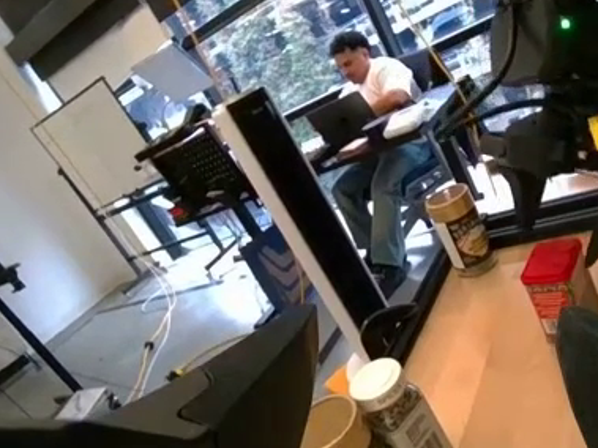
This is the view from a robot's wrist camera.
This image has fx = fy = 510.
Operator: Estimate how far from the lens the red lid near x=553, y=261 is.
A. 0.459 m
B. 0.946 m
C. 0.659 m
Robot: A. 0.459 m
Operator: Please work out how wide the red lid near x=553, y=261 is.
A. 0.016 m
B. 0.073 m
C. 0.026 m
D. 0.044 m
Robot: D. 0.044 m
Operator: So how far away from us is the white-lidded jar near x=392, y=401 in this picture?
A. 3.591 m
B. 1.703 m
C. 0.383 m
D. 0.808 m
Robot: C. 0.383 m
